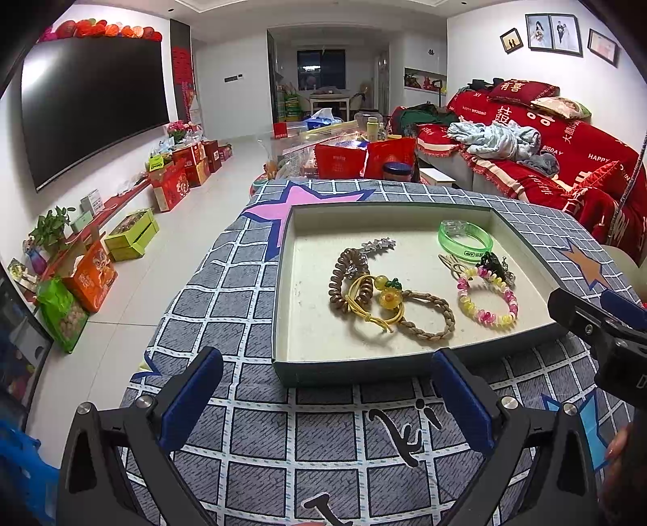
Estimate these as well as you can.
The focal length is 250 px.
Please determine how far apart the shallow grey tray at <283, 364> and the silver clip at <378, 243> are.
17.9 cm

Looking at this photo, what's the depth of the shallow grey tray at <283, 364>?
13.9 cm

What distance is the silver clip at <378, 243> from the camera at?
27.1 cm

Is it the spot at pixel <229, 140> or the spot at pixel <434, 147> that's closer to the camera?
the spot at pixel <434, 147>

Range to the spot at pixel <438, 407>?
14.3 cm

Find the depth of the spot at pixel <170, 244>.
136.5 cm

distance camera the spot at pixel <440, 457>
11.6 cm

